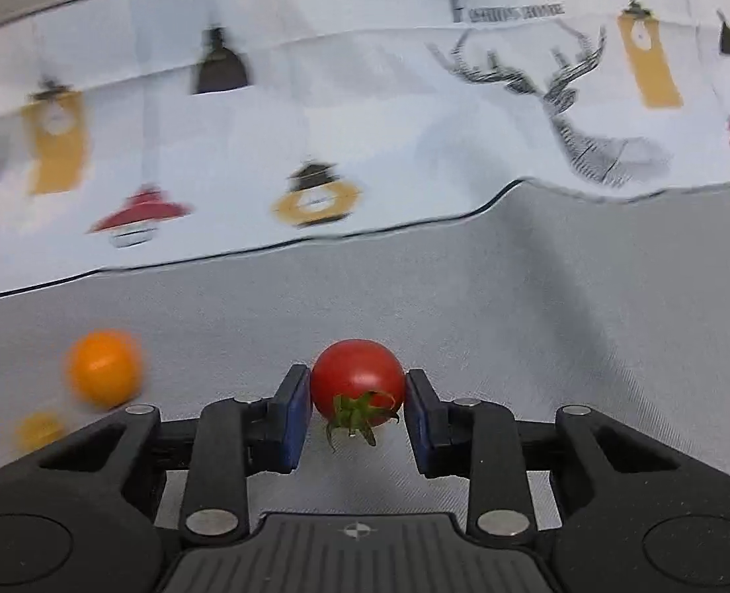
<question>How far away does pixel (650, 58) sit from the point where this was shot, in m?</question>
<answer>Depth: 0.423 metres.</answer>
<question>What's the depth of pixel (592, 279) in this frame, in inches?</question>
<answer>Somewhere near 9.8 inches.</answer>
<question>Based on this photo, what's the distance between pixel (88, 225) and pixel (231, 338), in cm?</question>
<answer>approx 18.5 centimetres</answer>
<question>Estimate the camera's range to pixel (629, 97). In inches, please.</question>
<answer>16.4 inches from the camera.</answer>
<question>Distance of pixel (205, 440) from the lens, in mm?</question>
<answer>Roughly 81 millimetres from the viewpoint.</answer>
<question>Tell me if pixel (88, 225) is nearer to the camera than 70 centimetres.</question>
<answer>yep</answer>
